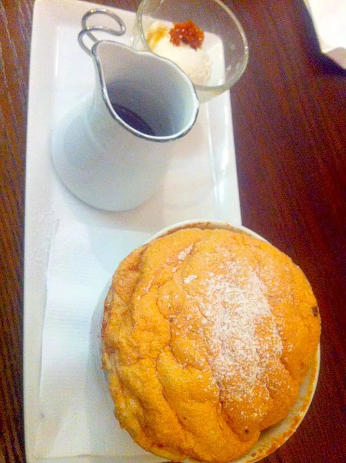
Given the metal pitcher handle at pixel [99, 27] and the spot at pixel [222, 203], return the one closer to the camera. The metal pitcher handle at pixel [99, 27]
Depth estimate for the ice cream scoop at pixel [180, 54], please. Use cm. Approx. 30.7 cm
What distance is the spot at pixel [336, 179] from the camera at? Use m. Approx. 0.359 m
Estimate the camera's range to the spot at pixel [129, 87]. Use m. Approx. 0.257 m
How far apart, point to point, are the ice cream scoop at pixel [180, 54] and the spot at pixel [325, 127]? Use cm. Approx. 12.1 cm
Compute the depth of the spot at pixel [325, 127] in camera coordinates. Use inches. Approx. 14.6 in
